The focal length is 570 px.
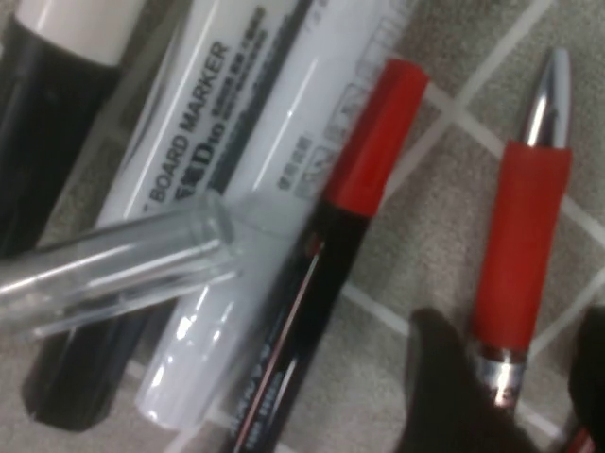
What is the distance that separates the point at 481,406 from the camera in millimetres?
71

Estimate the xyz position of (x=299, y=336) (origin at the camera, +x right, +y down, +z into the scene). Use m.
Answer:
(0.001, 0.020, 0.112)

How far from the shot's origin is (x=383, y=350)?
0.126m

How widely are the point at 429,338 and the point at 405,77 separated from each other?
4.8cm

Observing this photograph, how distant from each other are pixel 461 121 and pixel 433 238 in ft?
0.079

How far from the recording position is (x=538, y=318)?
0.125 metres

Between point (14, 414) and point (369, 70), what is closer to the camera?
point (369, 70)

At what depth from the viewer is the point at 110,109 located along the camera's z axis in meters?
0.104

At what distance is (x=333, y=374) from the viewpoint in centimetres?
12.7

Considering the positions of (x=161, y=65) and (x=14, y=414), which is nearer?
(x=161, y=65)

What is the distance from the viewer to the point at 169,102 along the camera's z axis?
0.093 meters

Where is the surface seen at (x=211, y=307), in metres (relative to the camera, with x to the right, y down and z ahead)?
(-0.015, 0.014, 0.105)

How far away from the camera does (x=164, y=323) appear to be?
119mm

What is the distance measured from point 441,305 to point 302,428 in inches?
1.82

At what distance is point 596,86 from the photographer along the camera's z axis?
111 millimetres

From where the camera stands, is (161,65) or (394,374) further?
(394,374)

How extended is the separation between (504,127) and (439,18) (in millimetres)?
25

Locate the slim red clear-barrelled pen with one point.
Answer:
(522,226)
